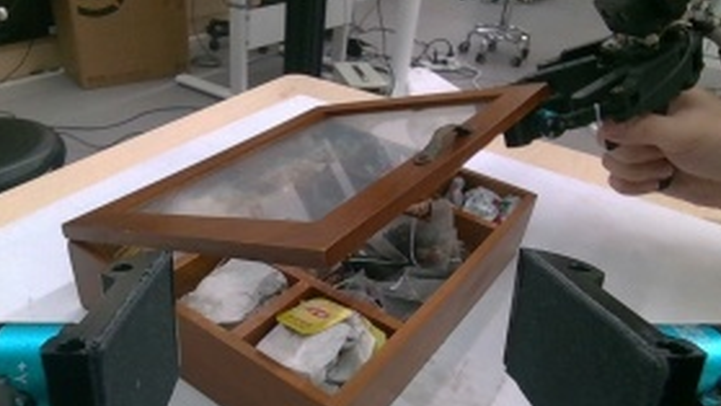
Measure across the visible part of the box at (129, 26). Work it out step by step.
True span ~ 53.7 cm
Endpoints: (57, 32), (184, 22)
Span in pixels = sqrt((184 - 57)**2 + (32 - 22)**2) = 127 px
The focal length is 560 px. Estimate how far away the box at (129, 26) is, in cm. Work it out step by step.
Distance from the camera = focal length * true span / span in pixels = 560 * 53.7 / 127 = 236.8 cm
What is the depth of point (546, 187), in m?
0.529
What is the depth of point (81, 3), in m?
2.231
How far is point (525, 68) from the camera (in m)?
2.845
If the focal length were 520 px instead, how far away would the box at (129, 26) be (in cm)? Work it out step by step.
Distance from the camera = focal length * true span / span in pixels = 520 * 53.7 / 127 = 219.9 cm
